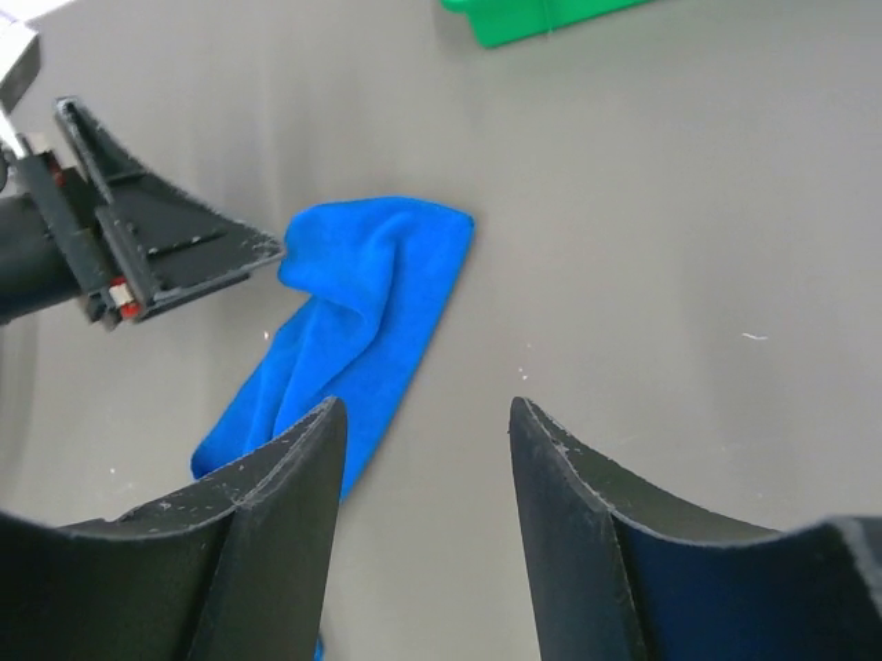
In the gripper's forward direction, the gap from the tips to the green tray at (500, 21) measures 0.30 meters.
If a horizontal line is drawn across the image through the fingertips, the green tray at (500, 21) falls above it.
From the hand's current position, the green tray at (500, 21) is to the right.
